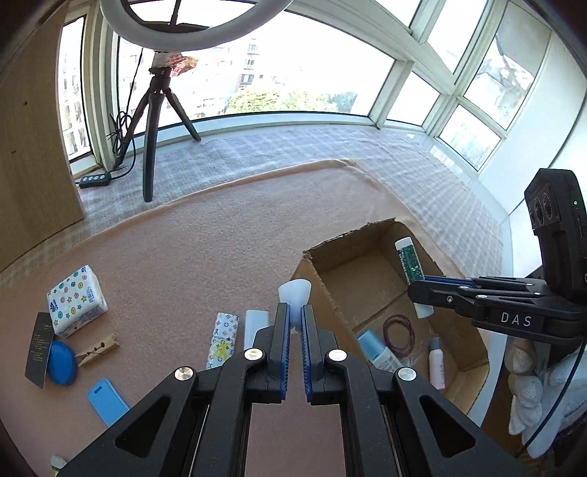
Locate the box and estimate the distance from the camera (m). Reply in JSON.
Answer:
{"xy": [367, 235], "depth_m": 0.278}

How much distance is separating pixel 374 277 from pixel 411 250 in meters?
0.131

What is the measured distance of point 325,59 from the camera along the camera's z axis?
0.462 meters

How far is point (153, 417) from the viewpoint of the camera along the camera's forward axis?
0.148ft

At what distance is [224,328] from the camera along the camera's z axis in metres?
0.203

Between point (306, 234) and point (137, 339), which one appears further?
point (306, 234)

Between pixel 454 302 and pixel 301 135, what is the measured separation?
0.523 m

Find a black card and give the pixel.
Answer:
(37,349)

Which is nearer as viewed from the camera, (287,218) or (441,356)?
(441,356)

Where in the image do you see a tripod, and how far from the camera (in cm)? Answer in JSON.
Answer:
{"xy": [154, 121], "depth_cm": 23.4}

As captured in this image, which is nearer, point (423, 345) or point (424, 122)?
point (423, 345)

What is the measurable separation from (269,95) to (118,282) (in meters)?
0.527

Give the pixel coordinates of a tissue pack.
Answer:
(75, 301)

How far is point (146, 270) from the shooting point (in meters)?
0.220

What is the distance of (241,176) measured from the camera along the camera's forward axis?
0.357 meters

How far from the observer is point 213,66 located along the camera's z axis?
328 millimetres

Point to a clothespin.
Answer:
(97, 350)

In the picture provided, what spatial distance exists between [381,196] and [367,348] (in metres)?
0.331

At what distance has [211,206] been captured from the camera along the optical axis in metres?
0.300

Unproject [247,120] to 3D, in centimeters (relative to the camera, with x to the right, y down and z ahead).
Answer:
(-11.2, -30.9, 46.7)

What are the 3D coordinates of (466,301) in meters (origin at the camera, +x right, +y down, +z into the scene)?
(0.109, 0.032, 0.110)

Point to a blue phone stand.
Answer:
(106, 402)

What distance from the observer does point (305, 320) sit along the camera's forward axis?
10.4 cm
